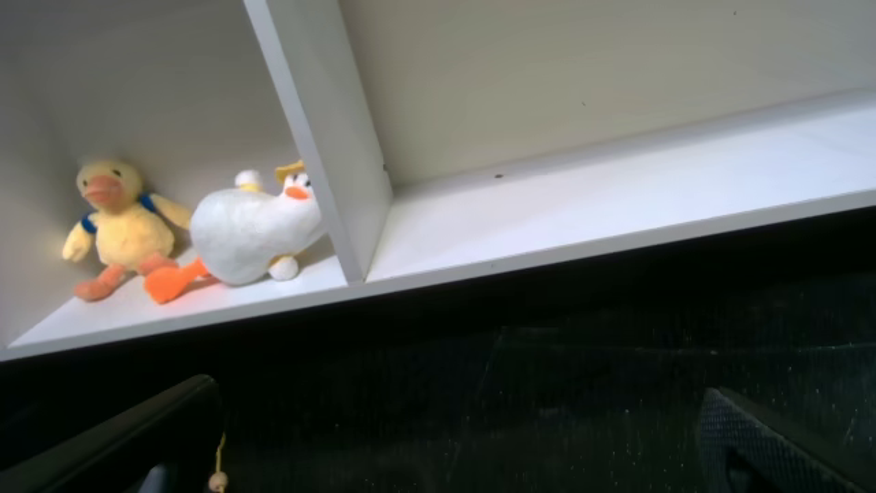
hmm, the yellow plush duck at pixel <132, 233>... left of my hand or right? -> Left
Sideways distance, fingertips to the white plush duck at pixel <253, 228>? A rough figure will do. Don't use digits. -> Left: fourteen centimetres
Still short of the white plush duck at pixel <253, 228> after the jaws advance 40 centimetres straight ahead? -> No
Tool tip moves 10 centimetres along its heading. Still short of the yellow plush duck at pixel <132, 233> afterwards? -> Yes
